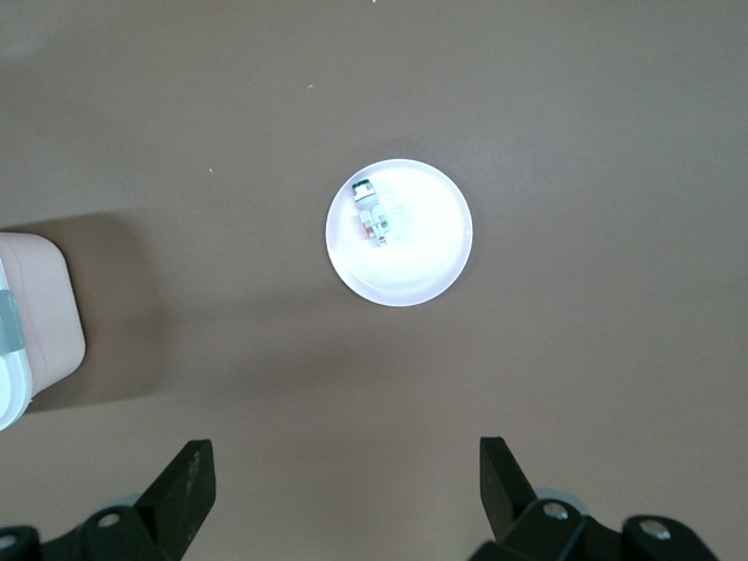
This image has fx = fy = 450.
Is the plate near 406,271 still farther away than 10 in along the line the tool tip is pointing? yep
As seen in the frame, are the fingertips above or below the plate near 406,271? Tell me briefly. In the frame, the fingertips are below the plate near 406,271.
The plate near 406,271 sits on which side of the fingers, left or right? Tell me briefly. In the photo, the plate near 406,271 is found to the right of the gripper.
